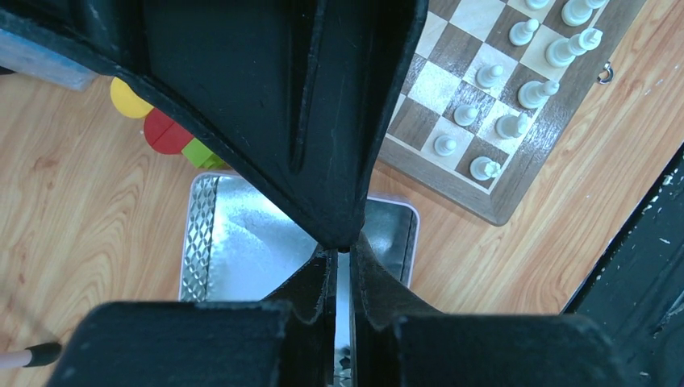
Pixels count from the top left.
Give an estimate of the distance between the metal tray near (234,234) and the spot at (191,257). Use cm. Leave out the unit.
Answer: 4.2
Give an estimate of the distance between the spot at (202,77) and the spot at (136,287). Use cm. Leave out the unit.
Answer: 31.6
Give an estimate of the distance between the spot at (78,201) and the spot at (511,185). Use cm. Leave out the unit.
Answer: 37.6
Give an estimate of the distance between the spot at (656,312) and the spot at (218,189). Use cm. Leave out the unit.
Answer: 38.6
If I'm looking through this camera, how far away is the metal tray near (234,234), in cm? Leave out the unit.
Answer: 30.7
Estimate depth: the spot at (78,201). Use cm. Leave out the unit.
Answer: 31.6
